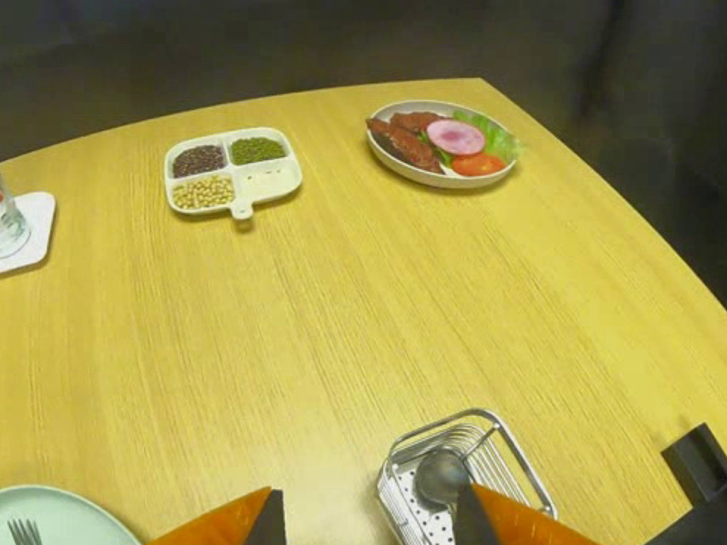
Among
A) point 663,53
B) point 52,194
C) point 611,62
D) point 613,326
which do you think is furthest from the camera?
point 611,62

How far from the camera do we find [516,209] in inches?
21.79

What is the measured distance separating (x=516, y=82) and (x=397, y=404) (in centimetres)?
76.3

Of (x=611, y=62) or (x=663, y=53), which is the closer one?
(x=663, y=53)

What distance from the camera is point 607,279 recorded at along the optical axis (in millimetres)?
476

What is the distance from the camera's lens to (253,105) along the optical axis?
0.685m

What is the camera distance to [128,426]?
0.322 m

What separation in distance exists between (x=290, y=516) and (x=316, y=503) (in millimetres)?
22

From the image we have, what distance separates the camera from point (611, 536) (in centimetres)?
26.4

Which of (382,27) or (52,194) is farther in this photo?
(382,27)

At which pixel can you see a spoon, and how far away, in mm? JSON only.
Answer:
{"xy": [439, 476], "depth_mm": 281}

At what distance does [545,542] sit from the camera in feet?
0.309

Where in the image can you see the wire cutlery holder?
[520, 464]

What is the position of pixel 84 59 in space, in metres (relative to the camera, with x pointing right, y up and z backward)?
(-0.380, 0.338, -0.495)

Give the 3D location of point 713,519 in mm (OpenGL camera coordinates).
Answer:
(1031, -818, -907)

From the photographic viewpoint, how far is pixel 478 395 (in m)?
0.364

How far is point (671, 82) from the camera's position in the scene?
0.584 m

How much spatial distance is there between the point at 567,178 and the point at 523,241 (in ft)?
0.631

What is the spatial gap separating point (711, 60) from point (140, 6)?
2.694 ft
